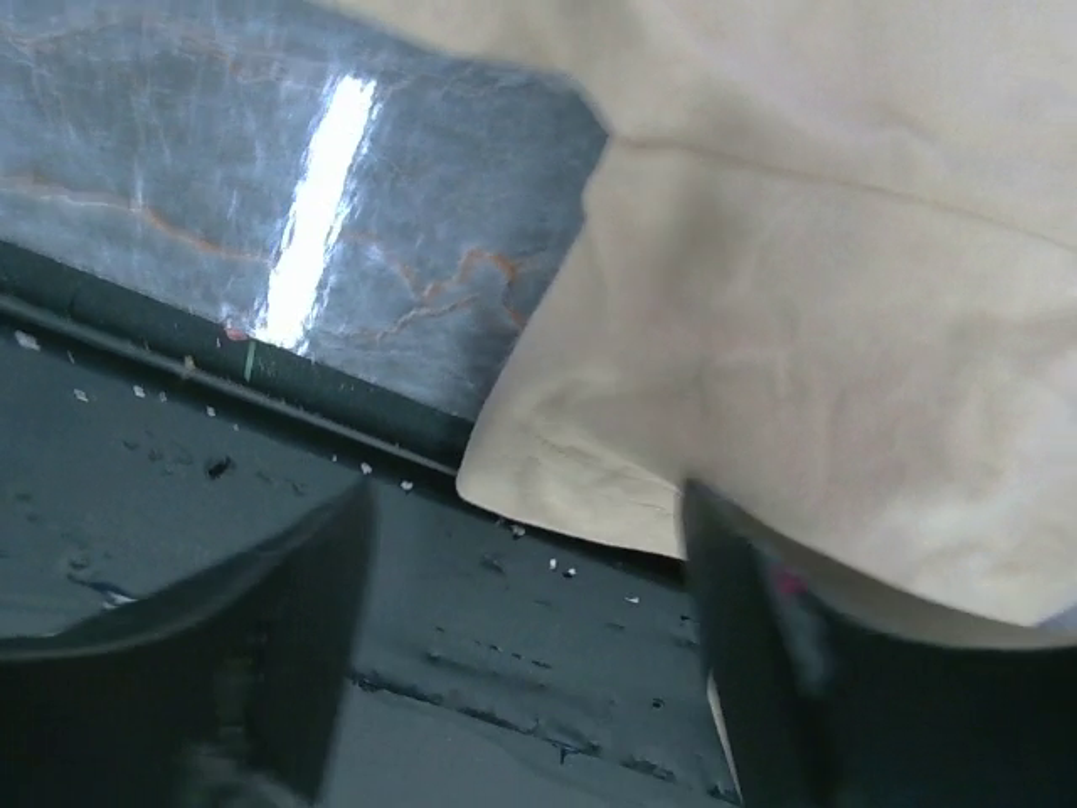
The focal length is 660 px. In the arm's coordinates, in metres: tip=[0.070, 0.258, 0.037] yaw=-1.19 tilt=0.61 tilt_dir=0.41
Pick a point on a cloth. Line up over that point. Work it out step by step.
Cloth: at (810, 307)
Where the gripper would land: (528, 470)
Gap right in the picture ≈ 0.069 m
Gap up in the picture ≈ 0.040 m
Picture right, in the arm's axes = (cos(yaw), sin(yaw)) = (cos(-1.19), sin(-1.19)) = (0.372, -0.928)
Picture up, in the arm's axes = (-sin(yaw), cos(yaw)) = (0.928, 0.372)
Move = gap right * picture right + gap up * picture up = 0.069 * (0.372, -0.928) + 0.040 * (0.928, 0.372) = (0.063, -0.049) m
New position = tip + move = (0.070, 0.258) + (0.063, -0.049) = (0.133, 0.209) m
Length of the move = sqrt(0.063^2 + (-0.049)^2) = 0.080 m
Lined up before moving (within 0.02 m)? 0.080 >= 0.02, so no
